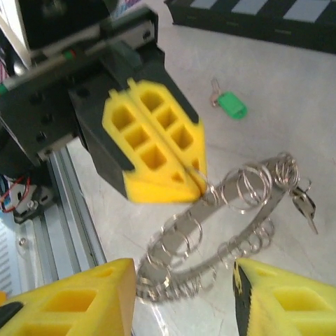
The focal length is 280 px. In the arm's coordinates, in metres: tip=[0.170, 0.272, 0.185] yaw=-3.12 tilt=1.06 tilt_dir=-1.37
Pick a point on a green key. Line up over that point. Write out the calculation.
Green key: at (231, 105)
Going straight down, the gripper lands at: (247, 315)
Gap right in the image ≈ 0.013 m, ignoring height (the point only appears left of the landing spot because of the viewpoint)
Gap up in the image ≈ 0.233 m
Image right, in the arm's axes = (cos(yaw), sin(yaw)) = (cos(-3.12), sin(-3.12)) = (-1.000, -0.022)
Image up, in the arm's axes = (-sin(yaw), cos(yaw)) = (0.022, -1.000)
Move = gap right × image right + gap up × image up = 0.013 × (-1.000, -0.022) + 0.233 × (0.022, -1.000) = (-0.008, -0.233) m
Goal = tip + move = (0.170, 0.272) + (-0.008, -0.233) = (0.162, 0.039) m
Length of the move = √((-0.008)² + (-0.233)²) = 0.233 m
Lined up before the move (within 0.02 m)? 0.233 ≥ 0.02, so no
